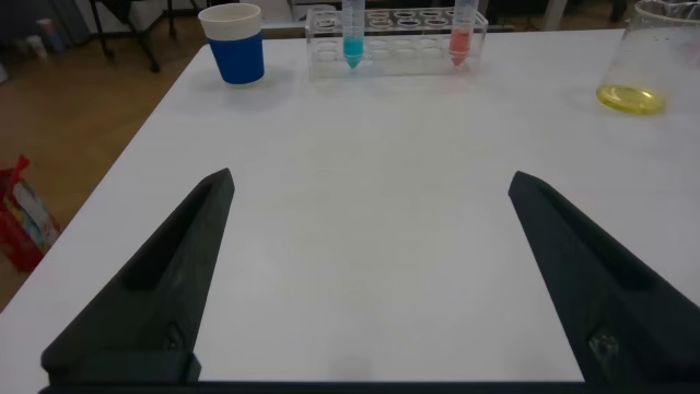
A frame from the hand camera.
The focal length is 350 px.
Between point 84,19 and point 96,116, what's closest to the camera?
That's point 96,116.

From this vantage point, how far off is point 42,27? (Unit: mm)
About 2434 millimetres.

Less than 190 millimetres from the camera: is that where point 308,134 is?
no

